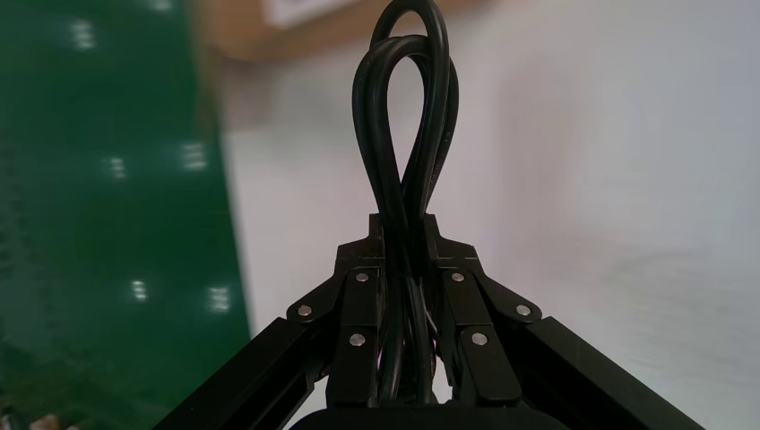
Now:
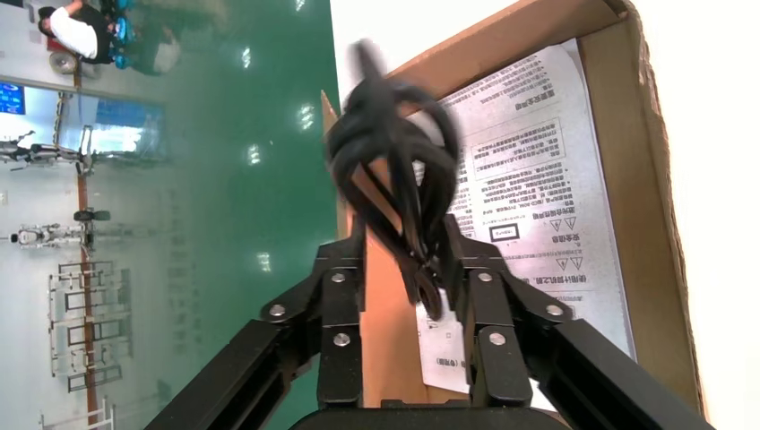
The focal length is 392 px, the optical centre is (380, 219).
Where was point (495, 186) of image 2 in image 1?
out of view
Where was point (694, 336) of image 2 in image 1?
out of view
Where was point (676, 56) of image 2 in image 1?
out of view
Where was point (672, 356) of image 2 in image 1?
out of view
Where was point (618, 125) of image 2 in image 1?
out of view
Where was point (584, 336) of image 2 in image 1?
on the gripper
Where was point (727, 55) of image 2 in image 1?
out of view
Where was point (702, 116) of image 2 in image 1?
out of view
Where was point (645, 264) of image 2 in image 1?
out of view
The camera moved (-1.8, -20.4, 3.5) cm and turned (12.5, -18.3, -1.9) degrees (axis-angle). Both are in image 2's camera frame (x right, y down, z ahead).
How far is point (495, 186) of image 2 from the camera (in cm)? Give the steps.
In image 1: out of view, so can't triangulate
Estimated depth ≈ 24.1 cm
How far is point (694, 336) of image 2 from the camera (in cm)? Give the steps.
In image 1: out of view, so can't triangulate
Estimated depth ≈ 17.3 cm
